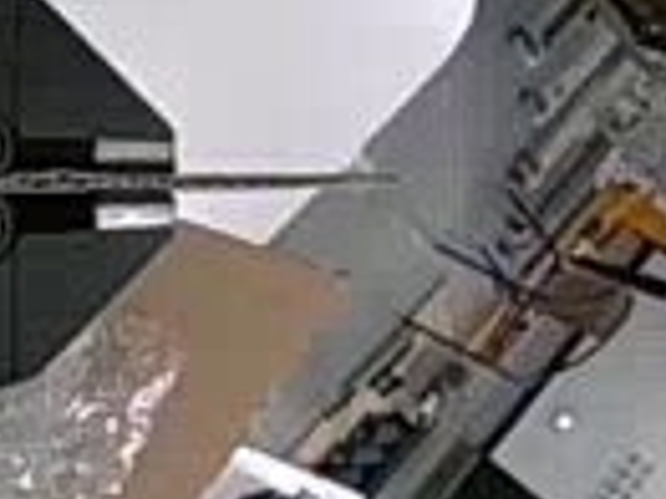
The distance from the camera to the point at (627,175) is 565.7 cm.
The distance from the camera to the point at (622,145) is 546.5 cm.
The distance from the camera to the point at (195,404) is 35.2 cm.
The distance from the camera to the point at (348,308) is 402.0 cm.
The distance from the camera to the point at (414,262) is 428.4 cm.
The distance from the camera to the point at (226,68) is 50.8 cm.
